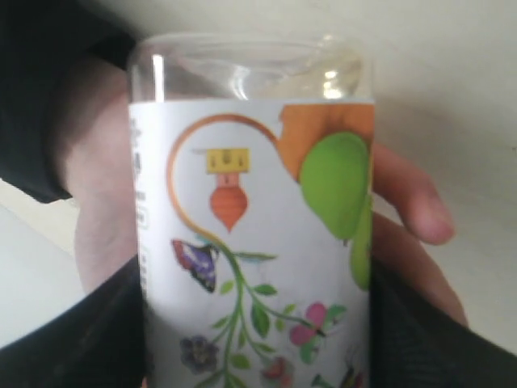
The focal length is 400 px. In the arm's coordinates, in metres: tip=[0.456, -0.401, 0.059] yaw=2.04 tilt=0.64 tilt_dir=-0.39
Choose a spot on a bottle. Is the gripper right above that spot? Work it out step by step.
Bottle: at (251, 243)
Where the gripper would land: (352, 141)
Gap right in the picture ≈ 0.007 m, ignoring height (the point only appears left of the landing spot because of the viewpoint)
Gap up in the picture ≈ 0.044 m, ignoring height (the point only appears below the landing spot because of the viewpoint)
Picture right, in the arm's axes = (cos(yaw), sin(yaw)) = (cos(2.04), sin(2.04)) = (-0.452, 0.892)
Picture up, in the arm's axes = (-sin(yaw), cos(yaw)) = (-0.892, -0.452)
Move = gap right · picture right + gap up · picture up = 0.007 · (-0.452, 0.892) + 0.044 · (-0.892, -0.452) = (-0.042, -0.014) m
Goal = tip + move = (0.456, -0.401) + (-0.042, -0.014) = (0.414, -0.415) m
Length of the move = √((-0.042)² + (-0.014)²) = 0.044 m
Lined up (within 0.02 m)? 0.044 ≥ 0.02, so no
